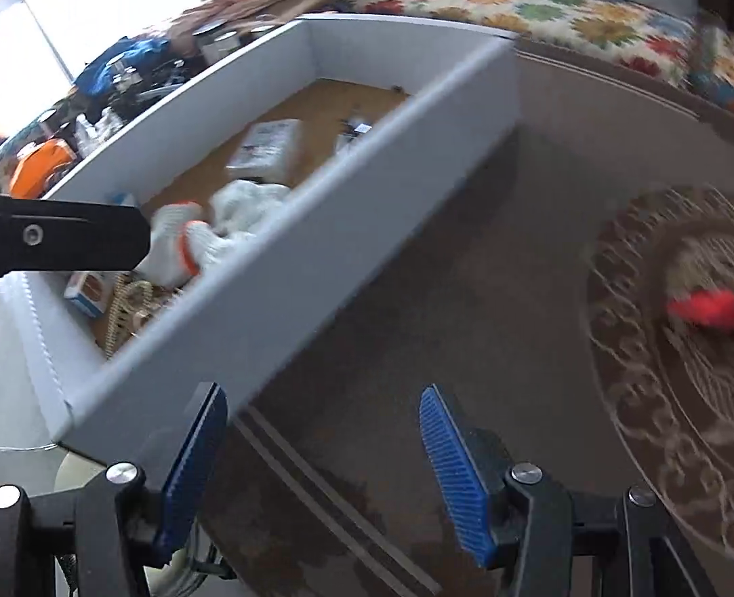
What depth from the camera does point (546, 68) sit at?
1.521ft

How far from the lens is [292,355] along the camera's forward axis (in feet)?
0.957

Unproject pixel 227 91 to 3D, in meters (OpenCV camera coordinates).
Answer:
(-0.170, -0.259, 0.456)

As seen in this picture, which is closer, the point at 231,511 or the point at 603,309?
the point at 231,511

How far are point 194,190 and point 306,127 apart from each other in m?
0.152

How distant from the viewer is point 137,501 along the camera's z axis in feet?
0.220

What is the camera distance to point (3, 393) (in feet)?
3.374

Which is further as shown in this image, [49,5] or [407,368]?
[49,5]

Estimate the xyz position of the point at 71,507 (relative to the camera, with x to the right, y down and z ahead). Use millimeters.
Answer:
(-58, 44, 61)

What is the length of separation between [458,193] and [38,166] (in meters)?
0.748

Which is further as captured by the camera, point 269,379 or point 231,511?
point 269,379

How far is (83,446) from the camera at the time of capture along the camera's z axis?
0.183m

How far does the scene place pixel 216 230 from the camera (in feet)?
1.133

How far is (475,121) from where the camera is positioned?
33.8 centimetres

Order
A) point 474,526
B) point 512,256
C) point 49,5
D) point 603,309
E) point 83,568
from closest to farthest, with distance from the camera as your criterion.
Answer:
point 83,568 → point 474,526 → point 603,309 → point 512,256 → point 49,5

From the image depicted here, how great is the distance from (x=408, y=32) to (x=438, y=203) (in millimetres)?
212

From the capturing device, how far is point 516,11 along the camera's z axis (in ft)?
2.560

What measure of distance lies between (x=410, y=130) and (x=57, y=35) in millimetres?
3031

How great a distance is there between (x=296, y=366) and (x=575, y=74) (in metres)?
0.500

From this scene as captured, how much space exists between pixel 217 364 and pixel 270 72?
42.1cm

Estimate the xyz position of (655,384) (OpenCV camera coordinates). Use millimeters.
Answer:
(191, 57, 223)

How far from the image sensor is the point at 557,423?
227 mm

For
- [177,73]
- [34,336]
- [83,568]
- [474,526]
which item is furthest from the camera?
[177,73]
